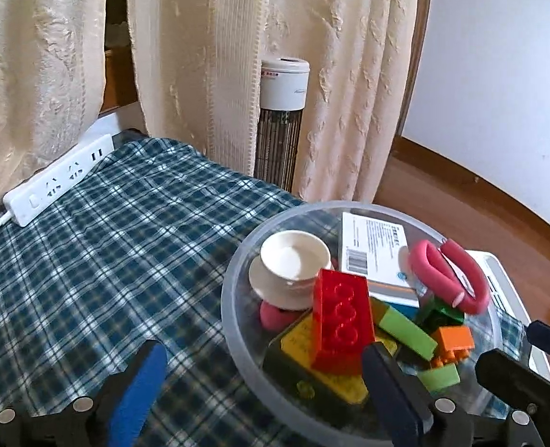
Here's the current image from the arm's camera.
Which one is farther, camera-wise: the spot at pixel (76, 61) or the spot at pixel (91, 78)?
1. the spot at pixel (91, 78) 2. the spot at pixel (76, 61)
1
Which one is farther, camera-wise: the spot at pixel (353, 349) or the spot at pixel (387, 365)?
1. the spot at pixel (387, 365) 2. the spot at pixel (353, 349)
2
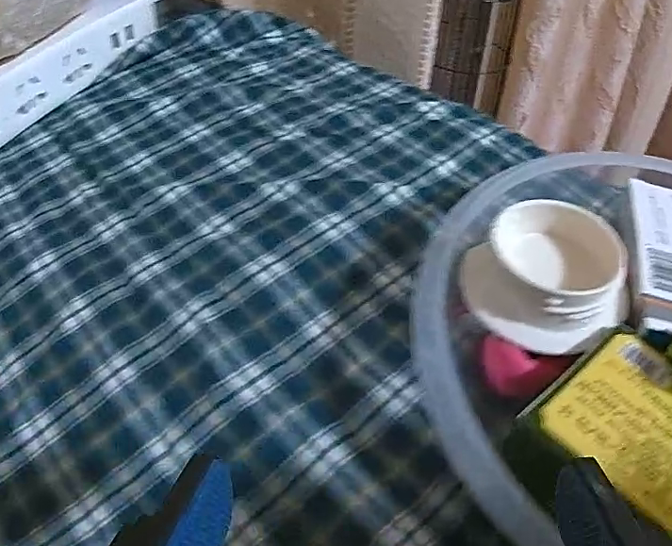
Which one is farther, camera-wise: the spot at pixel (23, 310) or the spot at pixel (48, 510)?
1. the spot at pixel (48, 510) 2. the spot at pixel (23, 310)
2
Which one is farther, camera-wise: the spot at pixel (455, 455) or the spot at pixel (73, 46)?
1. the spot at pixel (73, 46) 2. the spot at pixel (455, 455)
1
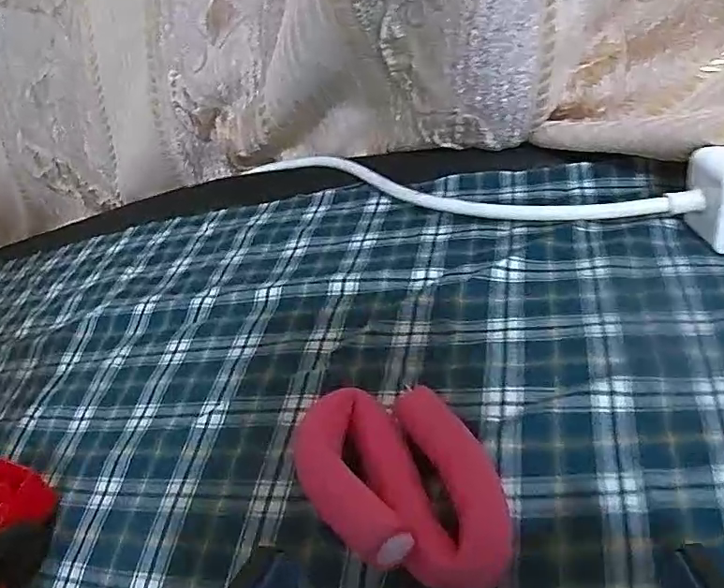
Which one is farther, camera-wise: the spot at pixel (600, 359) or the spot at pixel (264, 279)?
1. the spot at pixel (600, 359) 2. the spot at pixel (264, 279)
2
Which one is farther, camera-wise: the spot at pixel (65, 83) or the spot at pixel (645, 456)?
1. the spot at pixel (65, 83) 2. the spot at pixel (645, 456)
1
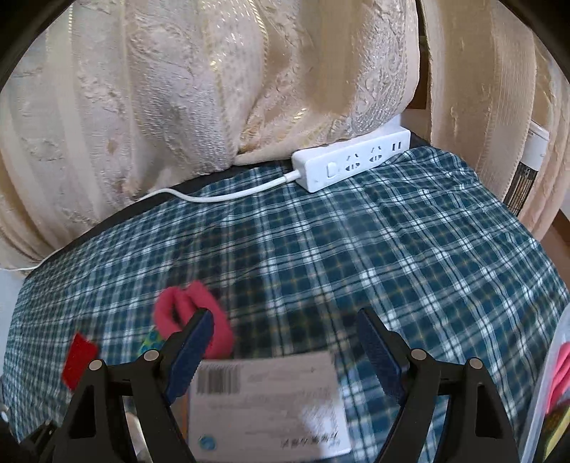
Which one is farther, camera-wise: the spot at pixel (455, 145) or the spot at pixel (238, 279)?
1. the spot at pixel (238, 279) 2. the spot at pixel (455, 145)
2
